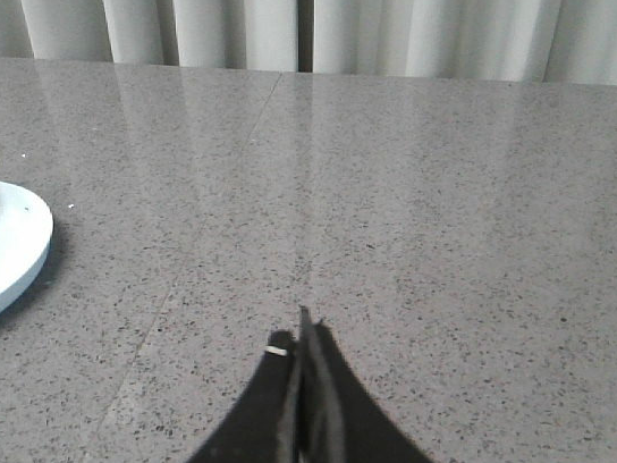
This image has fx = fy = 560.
Which is closer to the camera if you compare the spot at [48, 127] and the spot at [380, 385]?
Answer: The spot at [380, 385].
So how far away from us is the spot at [187, 110] in this picture?
Answer: ~59cm.
From the camera, how far is the spot at [176, 45]?
Answer: ~72cm.
Need depth of the spot at [455, 59] from the camera.
Answer: ~69cm.
Say the depth of the spot at [241, 272].
Answer: ~36cm.
Next, the distance between the spot at [48, 127] and the spot at [241, 272].
Answer: ~31cm.
So how far away from us is the spot at [128, 280] in this picture?
Answer: ~36cm.
